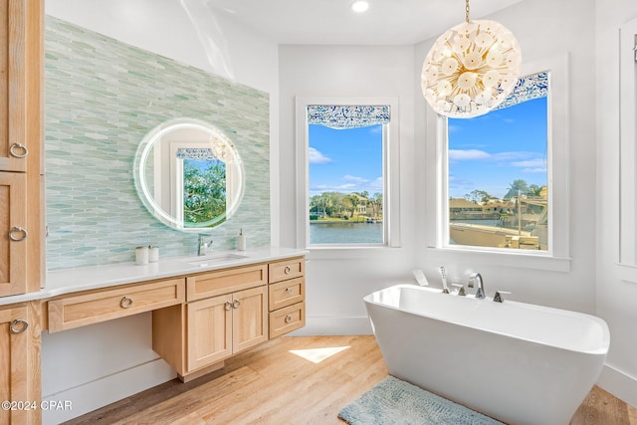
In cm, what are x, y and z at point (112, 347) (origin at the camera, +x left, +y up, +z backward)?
(132, -87, -202)

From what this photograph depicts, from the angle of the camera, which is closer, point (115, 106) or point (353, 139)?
point (115, 106)

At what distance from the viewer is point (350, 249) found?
3.11 meters

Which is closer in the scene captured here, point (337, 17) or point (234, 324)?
point (234, 324)

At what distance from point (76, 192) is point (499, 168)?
10.5 ft

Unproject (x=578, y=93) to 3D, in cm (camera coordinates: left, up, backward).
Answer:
(-191, 88, -230)

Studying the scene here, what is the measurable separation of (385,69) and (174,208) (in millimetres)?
2361

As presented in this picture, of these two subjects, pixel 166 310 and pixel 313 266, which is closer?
pixel 166 310

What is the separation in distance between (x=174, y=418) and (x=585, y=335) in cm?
254

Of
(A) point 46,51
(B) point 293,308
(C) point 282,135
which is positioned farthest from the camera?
(C) point 282,135

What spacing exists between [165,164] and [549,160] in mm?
2946

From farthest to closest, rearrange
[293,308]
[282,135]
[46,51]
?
[282,135] → [293,308] → [46,51]

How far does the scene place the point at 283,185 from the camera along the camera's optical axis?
308 centimetres

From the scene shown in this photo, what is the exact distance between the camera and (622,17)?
205 centimetres

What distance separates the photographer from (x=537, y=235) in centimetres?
259

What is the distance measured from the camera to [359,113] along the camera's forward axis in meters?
3.12

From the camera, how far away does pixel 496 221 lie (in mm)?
2822

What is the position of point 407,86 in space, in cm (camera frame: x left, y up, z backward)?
(-89, 126, -312)

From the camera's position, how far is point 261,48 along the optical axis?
9.56 feet

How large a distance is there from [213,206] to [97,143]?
88 centimetres

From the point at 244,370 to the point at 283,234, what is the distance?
4.03ft

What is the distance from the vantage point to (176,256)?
236cm

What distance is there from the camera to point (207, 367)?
2365 mm
